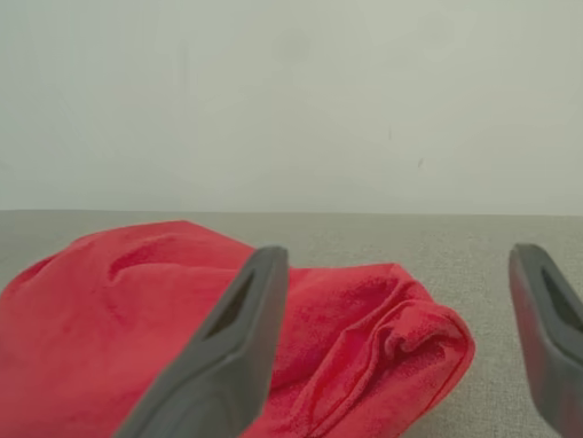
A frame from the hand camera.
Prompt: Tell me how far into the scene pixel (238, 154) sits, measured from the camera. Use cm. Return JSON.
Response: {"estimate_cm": 70}

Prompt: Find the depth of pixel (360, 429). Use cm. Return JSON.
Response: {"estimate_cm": 21}

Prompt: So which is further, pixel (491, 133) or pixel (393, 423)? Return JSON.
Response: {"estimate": "pixel (491, 133)"}

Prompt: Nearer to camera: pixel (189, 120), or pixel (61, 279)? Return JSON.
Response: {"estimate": "pixel (61, 279)"}

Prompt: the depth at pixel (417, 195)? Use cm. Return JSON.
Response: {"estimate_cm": 64}

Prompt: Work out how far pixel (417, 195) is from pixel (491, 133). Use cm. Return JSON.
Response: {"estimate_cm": 11}

